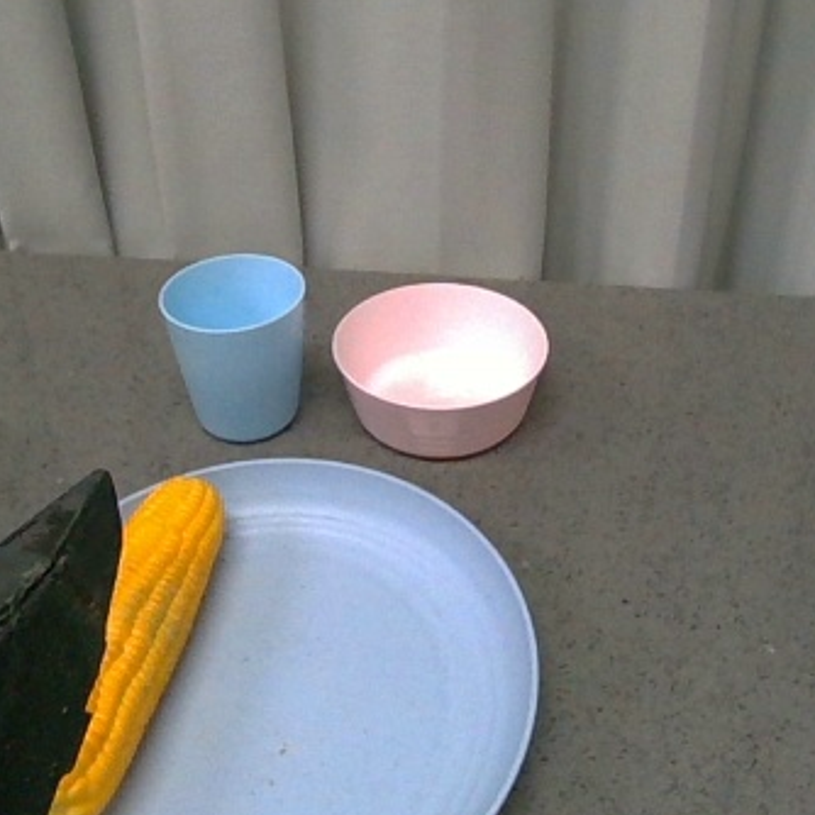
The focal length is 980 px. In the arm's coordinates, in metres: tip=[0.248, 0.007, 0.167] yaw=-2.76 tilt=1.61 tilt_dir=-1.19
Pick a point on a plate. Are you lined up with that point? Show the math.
Plate: at (352, 699)
Spot straight below the gripper: below the picture
Offset right in the picture ≈ -0.044 m
Offset up in the picture ≈ 0.190 m
Picture right, in the arm's axes = (cos(yaw), sin(yaw)) = (cos(-2.76), sin(-2.76)) = (-0.928, -0.372)
Picture up, in the arm's axes = (-sin(yaw), cos(yaw)) = (0.372, -0.928)
Move = offset right · picture right + offset up · picture up = -0.044 · (-0.928, -0.372) + 0.190 · (0.372, -0.928) = (0.112, -0.160) m
Target = tip + move = (0.248, 0.007) + (0.112, -0.160) = (0.360, -0.153) m
Length of the move = √(0.112² + (-0.160)²) = 0.195 m
Lined up (within 0.02 m)? 0.195 ≥ 0.02, so no
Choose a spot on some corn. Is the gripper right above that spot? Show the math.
Corn: at (172, 535)
Spot straight below the gripper: below the picture
Offset right in the picture ≈ -0.122 m
Offset up in the picture ≈ 0.239 m
Picture right, in the arm's axes = (cos(yaw), sin(yaw)) = (cos(-2.76), sin(-2.76)) = (-0.928, -0.372)
Picture up, in the arm's axes = (-sin(yaw), cos(yaw)) = (0.372, -0.928)
Move = offset right · picture right + offset up · picture up = -0.122 · (-0.928, -0.372) + 0.239 · (0.372, -0.928) = (0.202, -0.176) m
Target = tip + move = (0.248, 0.007) + (0.202, -0.176) = (0.450, -0.169) m
Length of the move = √(0.202² + (-0.176)²) = 0.268 m
Lined up (within 0.02 m)? 0.268 ≥ 0.02, so no
